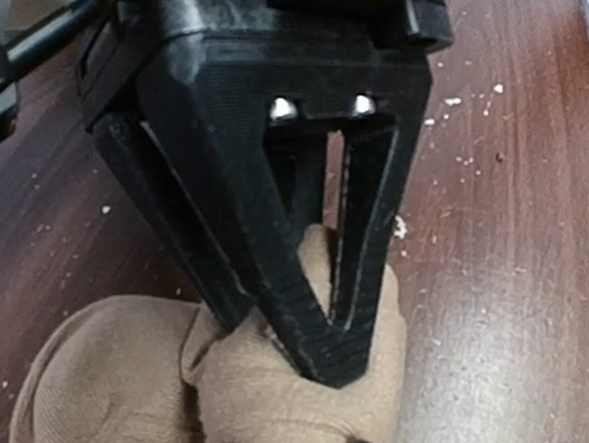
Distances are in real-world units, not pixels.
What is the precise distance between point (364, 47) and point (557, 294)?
12.0 centimetres

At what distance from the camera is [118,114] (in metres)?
0.102

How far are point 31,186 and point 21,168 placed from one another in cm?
1.3

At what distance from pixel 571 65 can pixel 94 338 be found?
28.7cm

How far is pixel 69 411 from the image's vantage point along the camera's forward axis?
110 mm

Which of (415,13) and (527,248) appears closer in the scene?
(415,13)

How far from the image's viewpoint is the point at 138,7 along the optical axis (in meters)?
0.083

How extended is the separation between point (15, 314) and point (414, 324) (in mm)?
133

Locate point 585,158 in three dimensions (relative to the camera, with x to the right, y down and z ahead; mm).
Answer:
(140, -30, 192)

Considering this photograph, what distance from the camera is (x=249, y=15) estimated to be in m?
0.072

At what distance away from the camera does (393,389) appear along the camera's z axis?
103 millimetres

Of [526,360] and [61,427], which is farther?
[526,360]

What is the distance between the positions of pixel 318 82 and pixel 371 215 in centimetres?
3.4

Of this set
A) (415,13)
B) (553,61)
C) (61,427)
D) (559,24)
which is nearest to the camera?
(415,13)

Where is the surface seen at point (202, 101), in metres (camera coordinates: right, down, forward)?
(-0.014, -0.019, 0.070)

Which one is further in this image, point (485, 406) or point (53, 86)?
point (53, 86)

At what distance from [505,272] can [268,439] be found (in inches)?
4.34

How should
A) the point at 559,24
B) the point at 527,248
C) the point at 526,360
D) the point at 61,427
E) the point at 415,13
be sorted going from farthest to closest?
the point at 559,24 > the point at 527,248 > the point at 526,360 > the point at 61,427 > the point at 415,13

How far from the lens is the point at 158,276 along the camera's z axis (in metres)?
0.149

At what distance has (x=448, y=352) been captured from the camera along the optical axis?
0.137 m

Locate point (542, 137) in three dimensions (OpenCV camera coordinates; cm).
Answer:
(11.8, -4.0, 19.8)

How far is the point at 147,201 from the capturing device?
0.107m

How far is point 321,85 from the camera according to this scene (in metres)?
0.081
